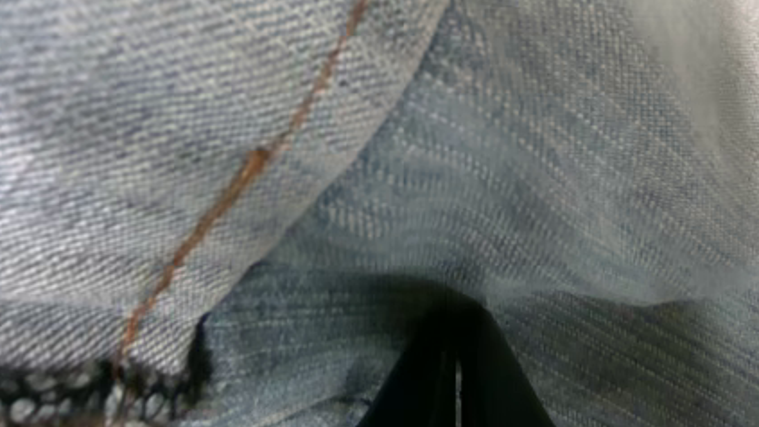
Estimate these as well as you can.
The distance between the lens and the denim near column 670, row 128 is 10.3 centimetres.
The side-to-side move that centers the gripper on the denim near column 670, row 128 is 3.8 centimetres to the right.
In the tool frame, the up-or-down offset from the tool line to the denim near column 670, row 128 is 2.7 centimetres up.
